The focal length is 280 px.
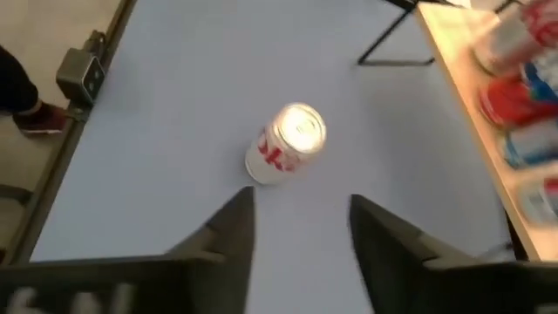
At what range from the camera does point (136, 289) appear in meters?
0.035

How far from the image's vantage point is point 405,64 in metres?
0.600

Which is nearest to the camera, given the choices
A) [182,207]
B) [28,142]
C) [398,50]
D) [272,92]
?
[182,207]

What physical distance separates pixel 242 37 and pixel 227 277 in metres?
0.463

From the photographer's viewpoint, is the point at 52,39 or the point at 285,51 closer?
the point at 285,51

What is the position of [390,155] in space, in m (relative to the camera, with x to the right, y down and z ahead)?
(0.188, -0.005, 0.492)

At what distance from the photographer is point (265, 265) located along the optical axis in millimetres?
349

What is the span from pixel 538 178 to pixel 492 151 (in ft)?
0.190

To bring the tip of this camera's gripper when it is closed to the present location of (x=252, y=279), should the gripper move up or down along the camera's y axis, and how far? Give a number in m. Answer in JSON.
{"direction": "down", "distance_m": 0.127}

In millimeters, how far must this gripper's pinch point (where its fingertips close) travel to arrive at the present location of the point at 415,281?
49

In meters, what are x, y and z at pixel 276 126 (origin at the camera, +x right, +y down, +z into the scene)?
(-0.006, -0.033, 0.282)

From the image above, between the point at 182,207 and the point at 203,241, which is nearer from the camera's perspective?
the point at 203,241

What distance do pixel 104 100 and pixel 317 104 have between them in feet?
1.008

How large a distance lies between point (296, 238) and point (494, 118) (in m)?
0.300

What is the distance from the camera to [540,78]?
0.305 m

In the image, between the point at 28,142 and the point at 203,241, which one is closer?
the point at 203,241

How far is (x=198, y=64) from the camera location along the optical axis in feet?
1.353

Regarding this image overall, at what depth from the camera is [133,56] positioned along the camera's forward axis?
0.379 meters

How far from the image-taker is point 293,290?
350 millimetres

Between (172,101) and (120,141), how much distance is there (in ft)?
0.275

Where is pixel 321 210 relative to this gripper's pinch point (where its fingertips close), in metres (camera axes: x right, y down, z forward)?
(0.045, 0.056, 0.295)

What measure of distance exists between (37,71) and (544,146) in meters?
1.453

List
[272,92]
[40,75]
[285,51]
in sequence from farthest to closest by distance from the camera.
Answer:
1. [40,75]
2. [285,51]
3. [272,92]

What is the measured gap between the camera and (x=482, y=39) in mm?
402

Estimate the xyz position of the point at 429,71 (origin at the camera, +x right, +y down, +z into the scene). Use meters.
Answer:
(0.328, -0.196, 0.626)

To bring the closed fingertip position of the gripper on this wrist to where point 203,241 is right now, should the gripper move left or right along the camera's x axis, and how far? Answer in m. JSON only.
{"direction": "left", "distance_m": 0.029}

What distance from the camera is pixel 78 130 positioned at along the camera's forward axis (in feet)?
1.057
